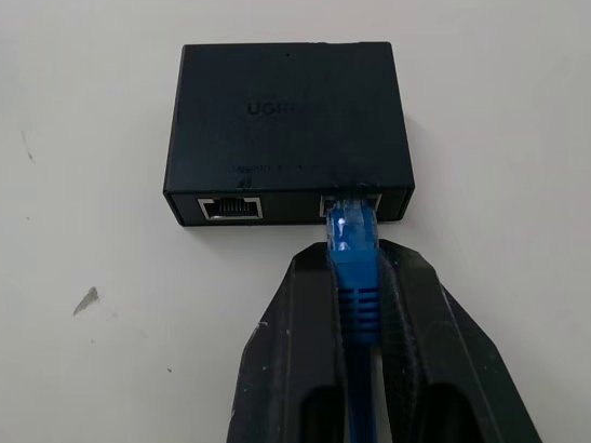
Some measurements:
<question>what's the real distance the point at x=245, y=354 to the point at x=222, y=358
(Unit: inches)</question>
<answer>1.4</answer>
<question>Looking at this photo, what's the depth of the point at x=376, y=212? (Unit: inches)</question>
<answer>4.1</answer>
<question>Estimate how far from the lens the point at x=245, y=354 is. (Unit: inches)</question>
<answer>2.6</answer>
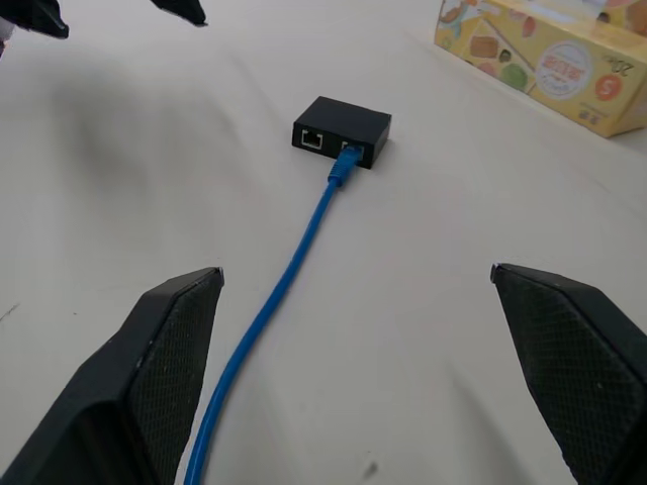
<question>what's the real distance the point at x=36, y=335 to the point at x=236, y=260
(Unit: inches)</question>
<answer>3.3</answer>
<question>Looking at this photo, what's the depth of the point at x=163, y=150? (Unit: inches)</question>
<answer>9.7</answer>
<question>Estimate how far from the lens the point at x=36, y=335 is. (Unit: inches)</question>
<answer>6.1</answer>
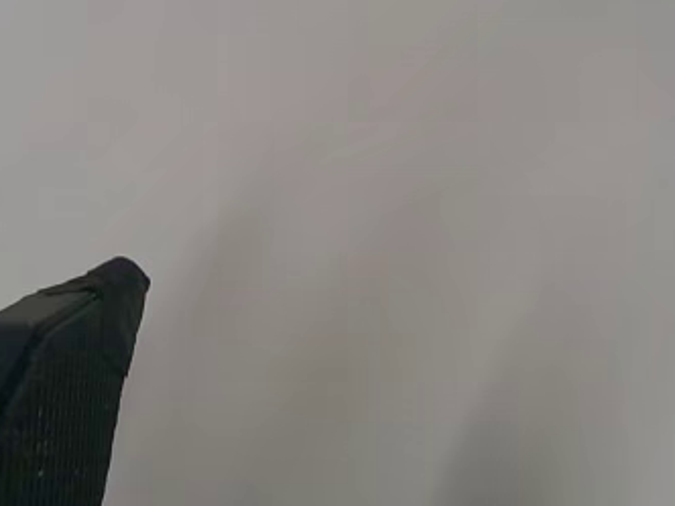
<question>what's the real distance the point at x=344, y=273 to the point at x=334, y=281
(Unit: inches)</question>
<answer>0.1</answer>
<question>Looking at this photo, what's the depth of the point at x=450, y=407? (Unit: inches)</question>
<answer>6.2</answer>
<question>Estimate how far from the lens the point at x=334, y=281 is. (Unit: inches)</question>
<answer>6.6</answer>
